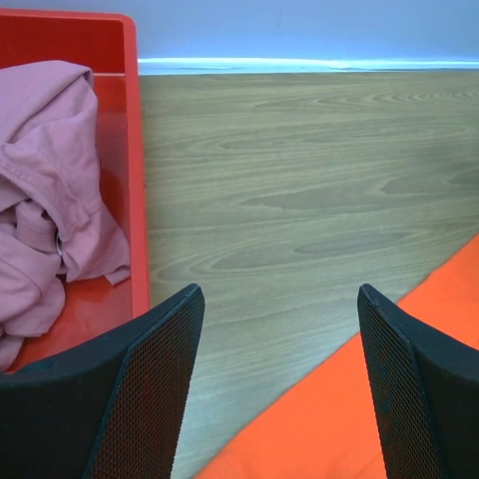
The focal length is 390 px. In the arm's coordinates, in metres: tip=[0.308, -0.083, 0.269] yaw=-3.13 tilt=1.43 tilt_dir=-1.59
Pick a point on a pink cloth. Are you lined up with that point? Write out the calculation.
Pink cloth: at (45, 225)
Where the gripper would land if lowered straight down: (238, 406)
Offset right in the picture ≈ -0.177 m
Offset up in the picture ≈ 0.125 m
Picture right, in the arm's axes = (cos(yaw), sin(yaw)) = (cos(-3.13), sin(-3.13)) = (-1.000, -0.012)
Picture up, in the arm's axes = (-sin(yaw), cos(yaw)) = (0.012, -1.000)
Move = offset right × picture right + offset up × picture up = -0.177 × (-1.000, -0.012) + 0.125 × (0.012, -1.000) = (0.178, -0.123) m
Goal = tip + move = (0.308, -0.083) + (0.178, -0.123) = (0.486, -0.206) m
Distance to move = √(0.178² + (-0.123)²) = 0.216 m
Lined up (within 0.02 m)? 0.216 ≥ 0.02, so no
